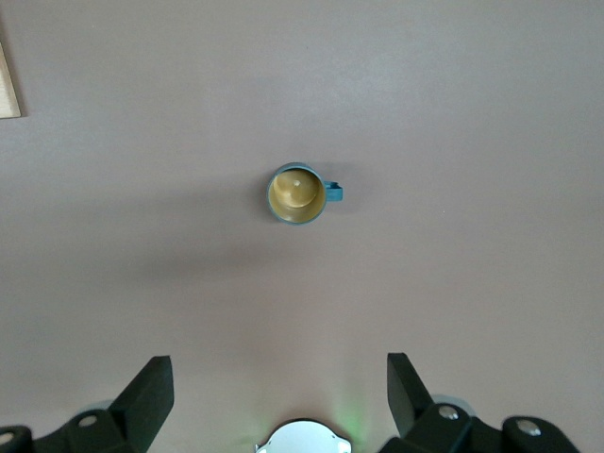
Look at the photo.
[INFO] distance from camera to the cup near (298, 193) (meters): 0.580
[INFO] the cup near (298, 193) lateral displacement (meters): right 0.006
[INFO] Tool tip up/down in camera frame to the cup near (298, 193): up
